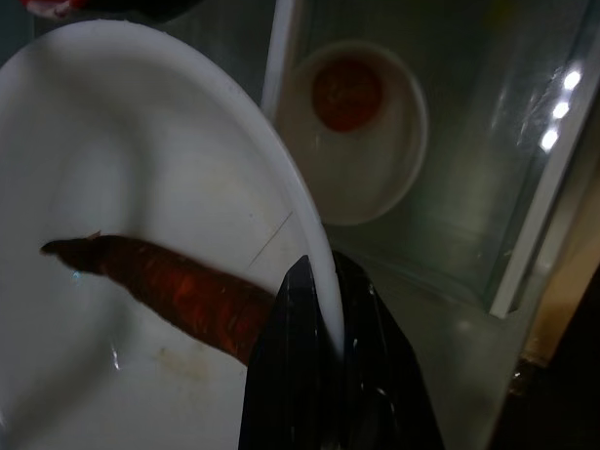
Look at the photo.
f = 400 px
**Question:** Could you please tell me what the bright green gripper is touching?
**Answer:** The gripper is black; it's at the white bowl's rim.

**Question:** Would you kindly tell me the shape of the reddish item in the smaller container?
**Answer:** It looks roughly round.

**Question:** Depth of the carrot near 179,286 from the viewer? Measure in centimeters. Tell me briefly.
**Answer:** Measured from the camera, the carrot near 179,286 is 13.7 cm away.

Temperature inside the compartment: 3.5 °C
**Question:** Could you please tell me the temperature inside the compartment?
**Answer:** 3.5 °C

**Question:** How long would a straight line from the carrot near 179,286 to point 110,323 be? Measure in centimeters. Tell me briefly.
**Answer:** The distance separating the carrot near 179,286 and point 110,323 is roughly 5.2 cm.

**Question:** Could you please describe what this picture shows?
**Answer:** A black gripper is at the rim of a large white bowl holding a long reddish-orange vegetable, with a smaller pale container and a clear shelf or drawer visible in dim light.

